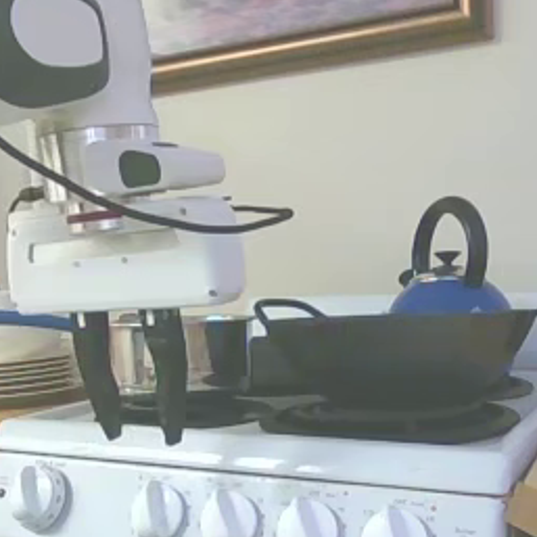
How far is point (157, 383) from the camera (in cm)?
59.2
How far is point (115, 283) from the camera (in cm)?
58.5
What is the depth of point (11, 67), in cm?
46.7
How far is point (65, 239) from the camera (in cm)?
60.6
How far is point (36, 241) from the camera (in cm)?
62.2
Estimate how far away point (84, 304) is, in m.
0.60
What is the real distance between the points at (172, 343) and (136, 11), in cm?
22.7
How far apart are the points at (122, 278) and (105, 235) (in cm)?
3.4
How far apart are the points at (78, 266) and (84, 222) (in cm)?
4.1
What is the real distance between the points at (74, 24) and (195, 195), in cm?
12.5
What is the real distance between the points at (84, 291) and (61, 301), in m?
0.03
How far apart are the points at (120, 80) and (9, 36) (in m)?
0.10
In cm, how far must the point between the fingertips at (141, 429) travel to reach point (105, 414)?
3.0
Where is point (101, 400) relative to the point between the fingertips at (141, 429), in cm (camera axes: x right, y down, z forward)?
-3.0, -2.2, 0.1
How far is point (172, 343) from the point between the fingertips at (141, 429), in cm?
7.9
